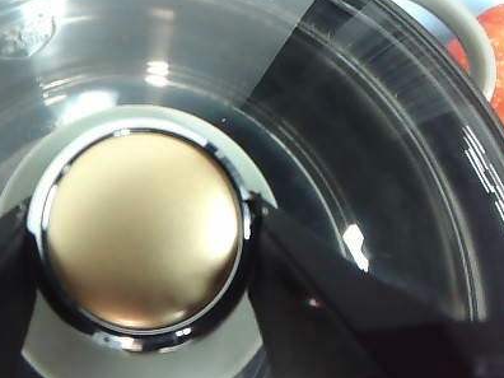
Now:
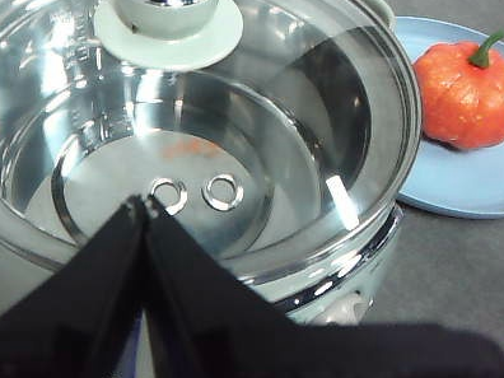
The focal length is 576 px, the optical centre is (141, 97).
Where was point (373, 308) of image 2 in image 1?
out of view
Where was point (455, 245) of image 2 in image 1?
hidden
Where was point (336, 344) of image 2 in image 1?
on the gripper
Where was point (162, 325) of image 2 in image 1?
on the gripper
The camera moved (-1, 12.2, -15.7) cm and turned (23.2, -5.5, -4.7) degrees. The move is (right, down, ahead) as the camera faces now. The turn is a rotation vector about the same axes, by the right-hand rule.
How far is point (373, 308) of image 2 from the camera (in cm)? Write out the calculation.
Match in image 1: out of view, so can't triangulate
Depth ≈ 34.8 cm
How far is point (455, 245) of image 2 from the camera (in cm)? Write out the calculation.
Match in image 1: hidden, so can't triangulate
Depth ≈ 37.6 cm
